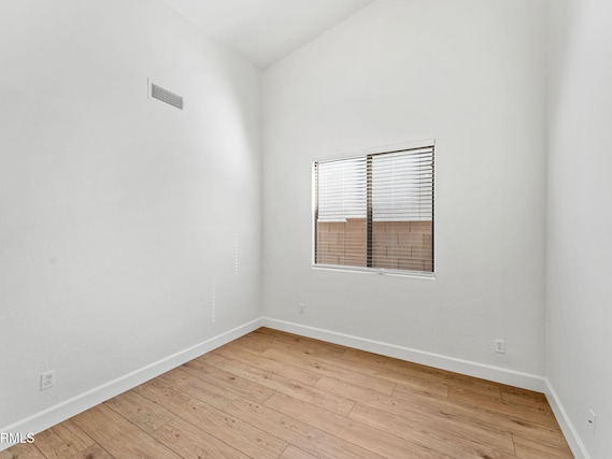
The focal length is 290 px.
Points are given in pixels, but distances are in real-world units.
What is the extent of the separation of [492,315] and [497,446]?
1025 millimetres

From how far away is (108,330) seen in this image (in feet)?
7.10

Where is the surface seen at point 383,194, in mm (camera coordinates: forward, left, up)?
(3064, -822, 376)

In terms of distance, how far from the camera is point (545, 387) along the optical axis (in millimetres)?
2240

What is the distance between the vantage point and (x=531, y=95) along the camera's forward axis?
2315mm

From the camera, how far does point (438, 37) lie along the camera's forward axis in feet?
8.78

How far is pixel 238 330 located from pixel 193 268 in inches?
40.2

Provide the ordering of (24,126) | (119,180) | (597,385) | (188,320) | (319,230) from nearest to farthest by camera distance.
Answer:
(597,385)
(24,126)
(119,180)
(188,320)
(319,230)

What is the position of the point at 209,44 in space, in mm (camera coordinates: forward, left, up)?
(3018, 1031, 1961)

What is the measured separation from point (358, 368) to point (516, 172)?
2176 millimetres

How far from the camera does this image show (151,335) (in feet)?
8.10

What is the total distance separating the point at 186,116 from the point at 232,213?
1.12 metres

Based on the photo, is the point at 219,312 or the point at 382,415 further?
the point at 219,312

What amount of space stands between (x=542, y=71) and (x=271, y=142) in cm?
271

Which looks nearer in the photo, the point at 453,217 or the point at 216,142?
the point at 453,217

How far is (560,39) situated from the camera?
2002 mm

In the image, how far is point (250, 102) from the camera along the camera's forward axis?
360 cm

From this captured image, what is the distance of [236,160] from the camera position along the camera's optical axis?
3.37 meters

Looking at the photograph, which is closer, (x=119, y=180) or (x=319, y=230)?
(x=119, y=180)

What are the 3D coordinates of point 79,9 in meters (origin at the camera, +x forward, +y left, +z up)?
(1.98, 1.60, 1.55)

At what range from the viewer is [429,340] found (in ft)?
8.92

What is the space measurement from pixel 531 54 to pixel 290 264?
2.98 meters

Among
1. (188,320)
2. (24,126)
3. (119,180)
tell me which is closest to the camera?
(24,126)
